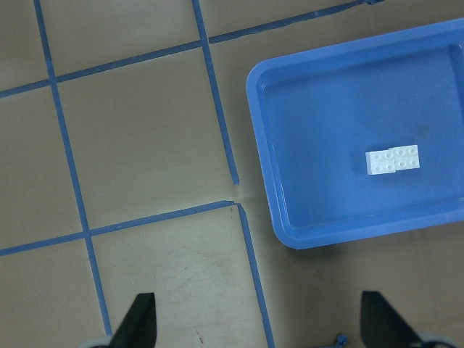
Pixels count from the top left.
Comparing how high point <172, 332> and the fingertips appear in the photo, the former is lower.
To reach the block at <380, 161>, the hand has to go right.
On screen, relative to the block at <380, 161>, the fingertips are lower.
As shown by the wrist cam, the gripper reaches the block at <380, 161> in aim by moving up.
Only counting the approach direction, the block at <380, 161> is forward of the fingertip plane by 30.9 cm.
